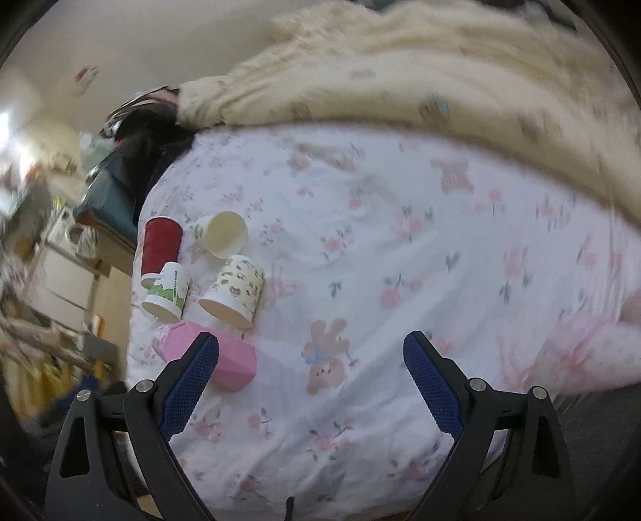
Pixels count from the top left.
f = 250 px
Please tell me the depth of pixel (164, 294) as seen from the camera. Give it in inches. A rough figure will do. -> about 13 inches
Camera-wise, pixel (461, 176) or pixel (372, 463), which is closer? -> pixel (372, 463)
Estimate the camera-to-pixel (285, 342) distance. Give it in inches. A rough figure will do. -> about 10 inches
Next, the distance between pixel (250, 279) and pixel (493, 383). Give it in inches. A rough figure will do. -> about 11 inches
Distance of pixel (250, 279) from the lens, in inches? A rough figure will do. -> about 11 inches
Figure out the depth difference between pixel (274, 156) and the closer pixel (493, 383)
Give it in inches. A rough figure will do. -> about 13 inches
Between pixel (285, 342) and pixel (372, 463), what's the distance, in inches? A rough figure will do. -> about 6 inches
